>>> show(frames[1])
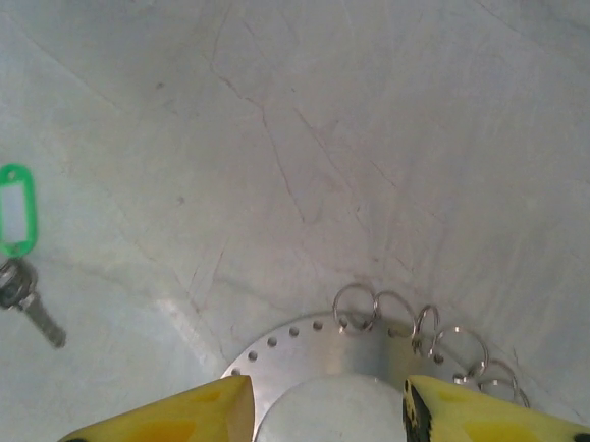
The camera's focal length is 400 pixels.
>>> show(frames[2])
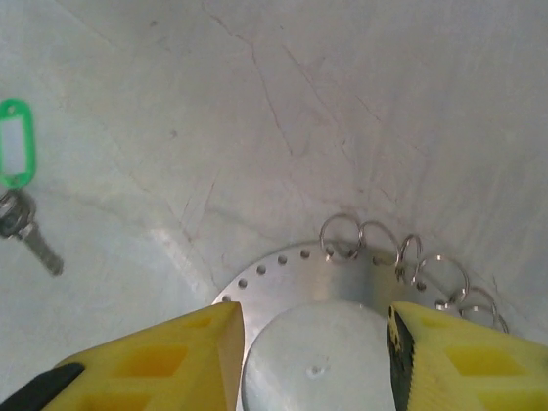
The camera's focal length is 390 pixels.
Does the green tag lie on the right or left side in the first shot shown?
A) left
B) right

A

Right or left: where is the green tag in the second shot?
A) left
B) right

A

